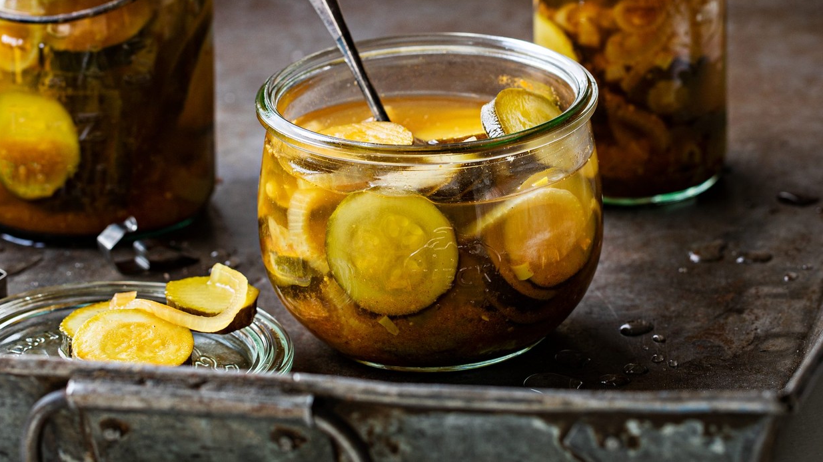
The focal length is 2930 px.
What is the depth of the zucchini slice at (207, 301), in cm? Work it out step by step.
Opposite edges: (165, 293), (257, 311)
True size ≈ 3.1 cm
Size in pixels = √((257 - 165)² + (311 - 293)²) = 94 px
Distance = focal length × true size / size in pixels = 2930 × 3.1 / 94 = 96.6 cm
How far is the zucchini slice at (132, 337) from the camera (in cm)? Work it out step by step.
Opposite edges: (74, 335), (193, 343)
True size ≈ 3.9 cm
Size in pixels = √((193 - 74)² + (343 - 335)²) = 119 px
Distance = focal length × true size / size in pixels = 2930 × 3.9 / 119 = 96.0 cm
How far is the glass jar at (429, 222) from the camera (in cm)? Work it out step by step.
Opposite edges: (258, 203), (601, 203)
True size ≈ 10.9 cm
Size in pixels = 601 - 258 = 343 px
Distance = focal length × true size / size in pixels = 2930 × 10.9 / 343 = 93.1 cm
